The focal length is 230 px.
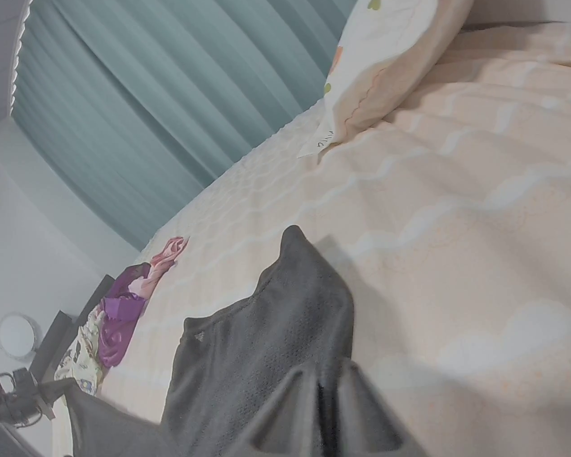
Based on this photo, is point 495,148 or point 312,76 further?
point 312,76

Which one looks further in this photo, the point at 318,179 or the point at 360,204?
the point at 318,179

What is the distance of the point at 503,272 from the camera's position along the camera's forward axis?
67 mm

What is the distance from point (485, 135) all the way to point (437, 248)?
11.0 centimetres

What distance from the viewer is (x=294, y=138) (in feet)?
1.681

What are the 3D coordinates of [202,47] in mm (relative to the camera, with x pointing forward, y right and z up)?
(1087, -489, 1000)

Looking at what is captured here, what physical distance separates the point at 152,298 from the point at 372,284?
467 mm

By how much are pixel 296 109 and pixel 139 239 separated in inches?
85.01

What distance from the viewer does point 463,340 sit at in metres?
0.064

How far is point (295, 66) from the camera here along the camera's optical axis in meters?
1.079

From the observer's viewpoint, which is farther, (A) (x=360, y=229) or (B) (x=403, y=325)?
(A) (x=360, y=229)

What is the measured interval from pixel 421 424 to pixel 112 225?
10.058 ft

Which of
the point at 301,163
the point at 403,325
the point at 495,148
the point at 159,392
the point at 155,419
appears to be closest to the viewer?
the point at 403,325

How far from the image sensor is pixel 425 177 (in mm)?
139

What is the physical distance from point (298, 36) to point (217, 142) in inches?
31.65

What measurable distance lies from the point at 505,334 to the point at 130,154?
7.050 feet

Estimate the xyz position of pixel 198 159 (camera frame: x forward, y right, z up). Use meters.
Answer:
(1.576, -0.614, 0.484)

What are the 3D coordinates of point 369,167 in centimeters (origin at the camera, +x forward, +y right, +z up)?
(19.4, 7.3, 5.5)

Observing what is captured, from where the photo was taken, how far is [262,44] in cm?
103.1

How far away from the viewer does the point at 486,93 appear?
152 mm

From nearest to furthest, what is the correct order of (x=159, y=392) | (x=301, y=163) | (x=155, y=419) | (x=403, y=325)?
(x=403, y=325), (x=155, y=419), (x=159, y=392), (x=301, y=163)

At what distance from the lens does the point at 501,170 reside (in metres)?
0.098

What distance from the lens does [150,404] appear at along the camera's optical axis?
0.176 metres
